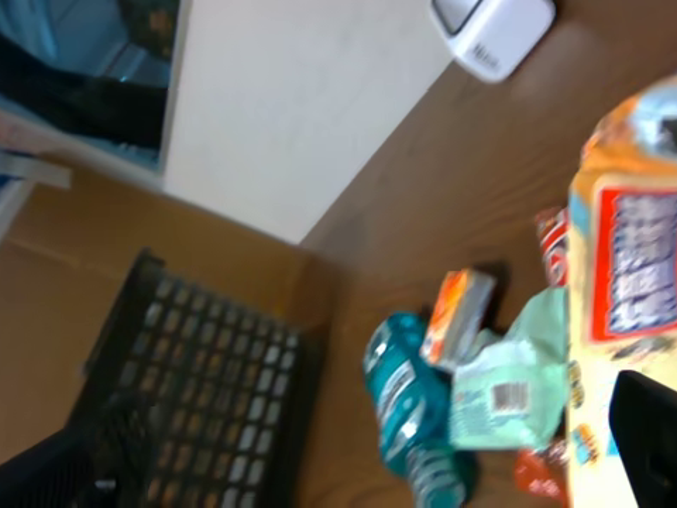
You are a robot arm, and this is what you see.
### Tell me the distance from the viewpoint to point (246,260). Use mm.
1100 millimeters

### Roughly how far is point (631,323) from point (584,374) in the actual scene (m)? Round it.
0.03 meters

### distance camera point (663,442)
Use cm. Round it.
7 centimeters

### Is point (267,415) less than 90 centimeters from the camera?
yes

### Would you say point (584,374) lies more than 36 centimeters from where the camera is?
no

